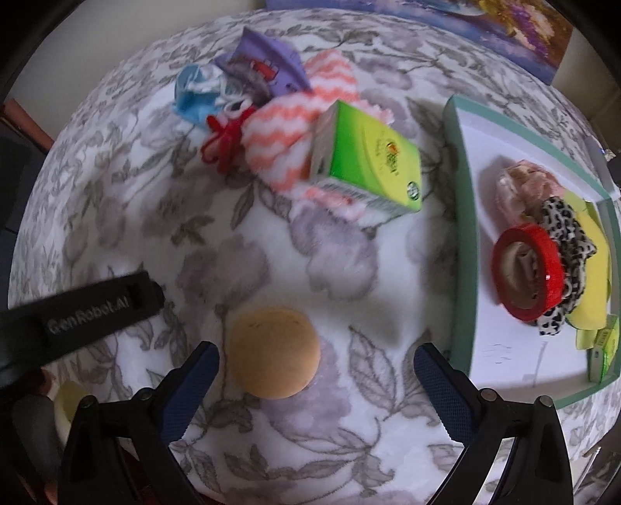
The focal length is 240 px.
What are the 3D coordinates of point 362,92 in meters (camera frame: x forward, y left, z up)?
(0.163, -0.042, 0.159)

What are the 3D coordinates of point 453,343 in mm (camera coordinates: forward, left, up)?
(120, -83, -41)

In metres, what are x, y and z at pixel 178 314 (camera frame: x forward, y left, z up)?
(0.138, 0.090, -0.027)

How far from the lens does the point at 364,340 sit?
0.425 ft

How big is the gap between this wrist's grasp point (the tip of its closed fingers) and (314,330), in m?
0.005

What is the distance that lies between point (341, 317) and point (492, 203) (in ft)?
0.46

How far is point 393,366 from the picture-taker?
0.13m

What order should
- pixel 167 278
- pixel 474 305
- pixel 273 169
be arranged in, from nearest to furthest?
1. pixel 474 305
2. pixel 273 169
3. pixel 167 278

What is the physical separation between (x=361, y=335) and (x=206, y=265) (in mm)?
105

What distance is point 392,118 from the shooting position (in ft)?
0.49

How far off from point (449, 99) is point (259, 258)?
0.624 feet

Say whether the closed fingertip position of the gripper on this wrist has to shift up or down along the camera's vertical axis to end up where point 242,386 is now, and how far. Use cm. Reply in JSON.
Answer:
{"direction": "down", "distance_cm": 2.5}

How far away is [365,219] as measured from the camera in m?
0.14

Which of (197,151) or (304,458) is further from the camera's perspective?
(197,151)

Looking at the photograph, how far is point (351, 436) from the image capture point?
0.388 ft

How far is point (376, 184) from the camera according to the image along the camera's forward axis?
4.29 inches

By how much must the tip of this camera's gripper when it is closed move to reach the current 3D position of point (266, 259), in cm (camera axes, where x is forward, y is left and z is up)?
(1.2, 3.0, 4.5)

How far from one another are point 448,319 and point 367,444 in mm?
92

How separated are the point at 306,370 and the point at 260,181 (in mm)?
122

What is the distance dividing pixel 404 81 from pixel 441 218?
0.15m

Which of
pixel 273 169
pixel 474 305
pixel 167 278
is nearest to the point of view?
pixel 474 305

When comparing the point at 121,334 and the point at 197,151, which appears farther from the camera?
the point at 197,151

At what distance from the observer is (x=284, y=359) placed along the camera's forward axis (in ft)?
0.38

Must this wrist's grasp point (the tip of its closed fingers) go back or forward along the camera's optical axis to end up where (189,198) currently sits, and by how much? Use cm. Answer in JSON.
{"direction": "forward", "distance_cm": 2.4}

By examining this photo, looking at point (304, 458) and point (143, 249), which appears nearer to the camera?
point (304, 458)

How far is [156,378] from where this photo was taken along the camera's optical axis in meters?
0.13

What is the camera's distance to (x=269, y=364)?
11.4 cm
